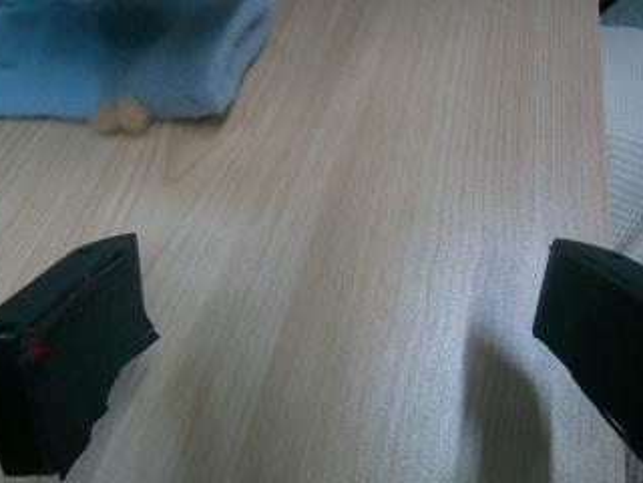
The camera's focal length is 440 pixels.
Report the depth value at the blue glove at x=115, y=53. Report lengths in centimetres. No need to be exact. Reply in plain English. The camera is separated from the blue glove at x=115, y=53 by 15 centimetres.
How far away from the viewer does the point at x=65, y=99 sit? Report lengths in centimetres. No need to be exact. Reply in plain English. The camera sees the point at x=65, y=99 at a depth of 14 centimetres.
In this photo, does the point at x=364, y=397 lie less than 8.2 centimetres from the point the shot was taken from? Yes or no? no
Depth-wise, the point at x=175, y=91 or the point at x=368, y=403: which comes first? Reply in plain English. Between the point at x=175, y=91 and the point at x=368, y=403, the one that comes first in depth is the point at x=368, y=403.
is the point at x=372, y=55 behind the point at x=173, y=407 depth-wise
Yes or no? yes
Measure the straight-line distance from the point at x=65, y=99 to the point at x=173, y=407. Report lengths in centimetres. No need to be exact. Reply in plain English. The point at x=65, y=99 and the point at x=173, y=407 are 11 centimetres apart.
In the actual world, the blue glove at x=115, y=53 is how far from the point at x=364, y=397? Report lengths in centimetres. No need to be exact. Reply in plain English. The blue glove at x=115, y=53 and the point at x=364, y=397 are 14 centimetres apart.
